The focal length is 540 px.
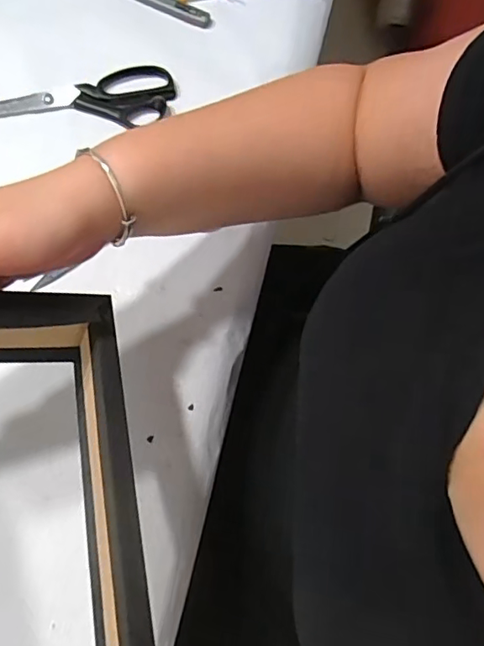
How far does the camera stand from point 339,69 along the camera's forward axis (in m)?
0.392

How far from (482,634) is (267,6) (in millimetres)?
578

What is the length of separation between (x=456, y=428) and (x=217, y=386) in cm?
24.1

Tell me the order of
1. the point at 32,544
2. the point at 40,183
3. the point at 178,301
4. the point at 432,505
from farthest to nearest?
the point at 178,301 → the point at 32,544 → the point at 40,183 → the point at 432,505

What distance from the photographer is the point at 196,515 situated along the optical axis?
43.6cm

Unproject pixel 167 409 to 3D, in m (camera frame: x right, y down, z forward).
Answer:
(-0.064, 0.071, 0.445)

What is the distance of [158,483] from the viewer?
43.1cm

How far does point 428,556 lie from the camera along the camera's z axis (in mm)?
246

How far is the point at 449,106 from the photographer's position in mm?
293

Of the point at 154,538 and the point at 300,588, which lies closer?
the point at 300,588

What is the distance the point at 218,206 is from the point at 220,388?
0.164 meters

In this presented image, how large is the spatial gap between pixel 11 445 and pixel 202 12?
0.464 m

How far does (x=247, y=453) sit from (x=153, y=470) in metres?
0.146

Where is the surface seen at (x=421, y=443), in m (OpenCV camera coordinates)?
(0.081, 0.055, 0.261)

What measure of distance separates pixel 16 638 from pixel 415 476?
32.3 cm

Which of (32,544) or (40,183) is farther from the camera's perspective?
(32,544)

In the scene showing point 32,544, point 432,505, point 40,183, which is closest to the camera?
point 432,505

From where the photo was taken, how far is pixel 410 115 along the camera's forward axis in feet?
1.094

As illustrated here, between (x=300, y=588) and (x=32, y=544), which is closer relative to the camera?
(x=300, y=588)

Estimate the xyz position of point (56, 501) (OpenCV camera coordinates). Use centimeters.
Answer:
(-15.0, 14.1, 42.4)

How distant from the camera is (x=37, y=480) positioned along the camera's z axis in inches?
16.76

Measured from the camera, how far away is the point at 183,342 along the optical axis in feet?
1.513

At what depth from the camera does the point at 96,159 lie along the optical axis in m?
0.309
